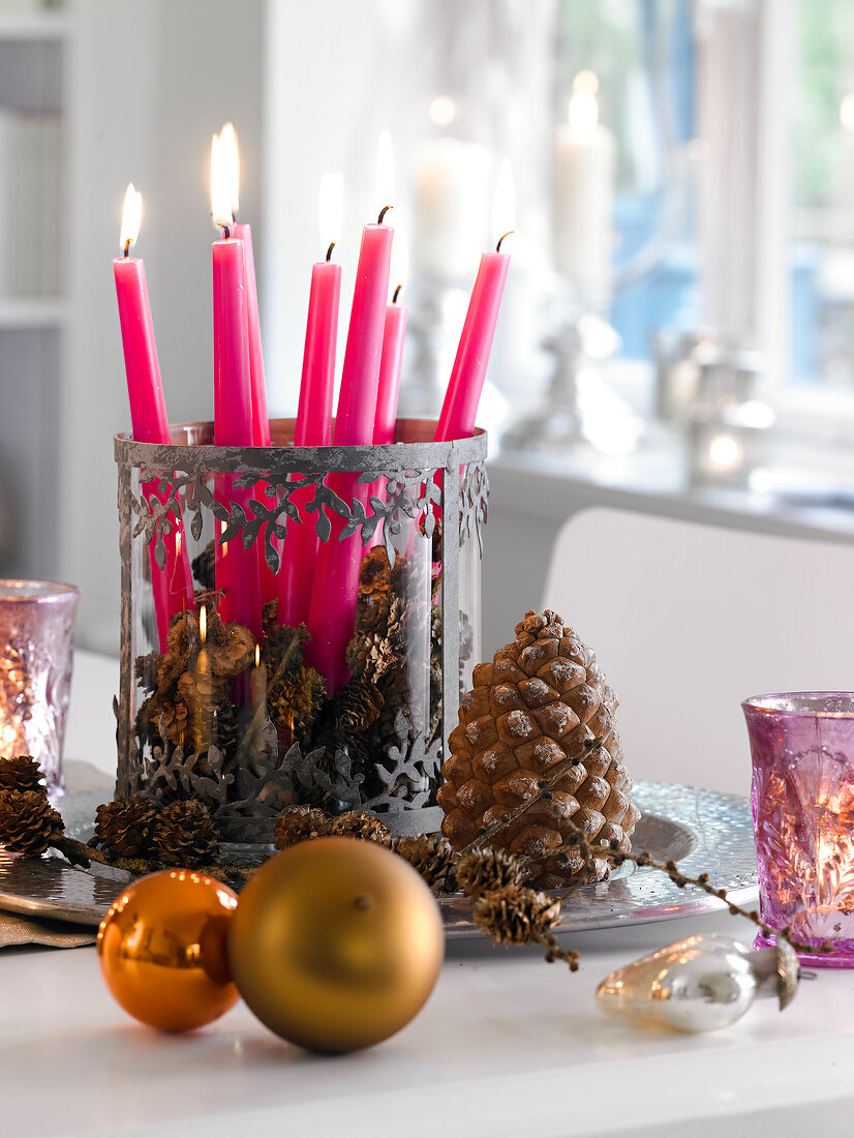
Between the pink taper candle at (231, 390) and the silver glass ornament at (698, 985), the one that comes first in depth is the silver glass ornament.
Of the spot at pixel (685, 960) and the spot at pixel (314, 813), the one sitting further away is the spot at pixel (314, 813).
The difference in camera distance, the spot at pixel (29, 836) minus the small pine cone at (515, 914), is 0.142 m.
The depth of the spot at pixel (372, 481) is 1.029 m.
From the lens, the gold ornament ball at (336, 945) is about 0.820 m away.
